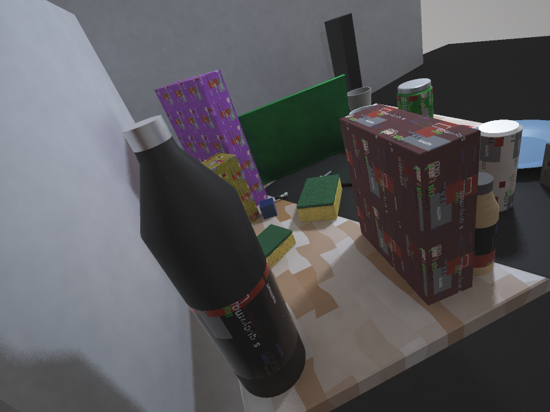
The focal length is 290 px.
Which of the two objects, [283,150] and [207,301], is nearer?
[207,301]

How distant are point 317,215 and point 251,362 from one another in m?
0.328

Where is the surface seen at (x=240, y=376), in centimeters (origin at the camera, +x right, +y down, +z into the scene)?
(-3.7, 18.6, 31.6)

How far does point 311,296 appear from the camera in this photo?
429 mm

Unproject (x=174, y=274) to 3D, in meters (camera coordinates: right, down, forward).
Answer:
(-0.082, 0.055, 0.235)

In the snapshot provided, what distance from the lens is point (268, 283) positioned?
27.8 centimetres

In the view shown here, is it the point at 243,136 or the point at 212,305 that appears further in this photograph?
the point at 243,136

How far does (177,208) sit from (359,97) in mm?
818

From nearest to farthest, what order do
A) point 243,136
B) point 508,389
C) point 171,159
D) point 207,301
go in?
point 171,159 → point 207,301 → point 243,136 → point 508,389

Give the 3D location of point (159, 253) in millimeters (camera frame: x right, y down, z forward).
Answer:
(-89, 36, 224)

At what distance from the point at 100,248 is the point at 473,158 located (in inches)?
17.06

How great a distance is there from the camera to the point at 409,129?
307mm

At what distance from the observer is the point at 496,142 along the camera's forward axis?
1.295 feet

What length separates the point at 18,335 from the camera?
8.26 inches

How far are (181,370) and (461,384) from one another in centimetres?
102.4

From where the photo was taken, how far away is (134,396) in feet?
1.015

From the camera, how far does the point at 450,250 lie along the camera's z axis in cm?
32.3

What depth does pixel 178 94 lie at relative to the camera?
24.55 inches

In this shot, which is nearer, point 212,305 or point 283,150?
point 212,305

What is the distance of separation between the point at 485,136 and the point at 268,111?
439 mm

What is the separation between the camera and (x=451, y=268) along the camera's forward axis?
33.7 cm

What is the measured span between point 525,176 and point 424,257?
34.1cm

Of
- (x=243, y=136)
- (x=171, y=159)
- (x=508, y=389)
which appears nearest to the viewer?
(x=171, y=159)
